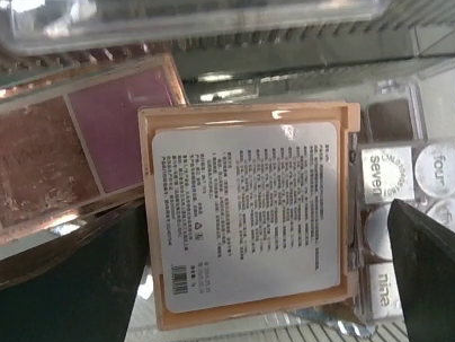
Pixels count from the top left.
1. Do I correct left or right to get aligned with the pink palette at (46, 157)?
left
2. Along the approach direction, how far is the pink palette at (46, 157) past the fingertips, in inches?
0.3 inches
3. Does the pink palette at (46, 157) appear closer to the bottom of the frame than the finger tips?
no
